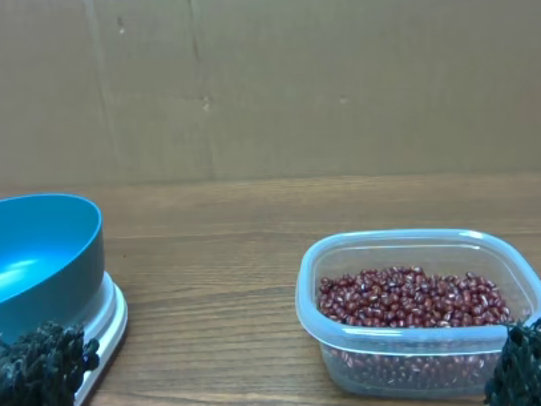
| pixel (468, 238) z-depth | 0.325m |
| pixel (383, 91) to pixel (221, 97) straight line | 0.220m |
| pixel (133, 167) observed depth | 0.658m |
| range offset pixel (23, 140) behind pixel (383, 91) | 0.097m |
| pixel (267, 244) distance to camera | 0.478m |
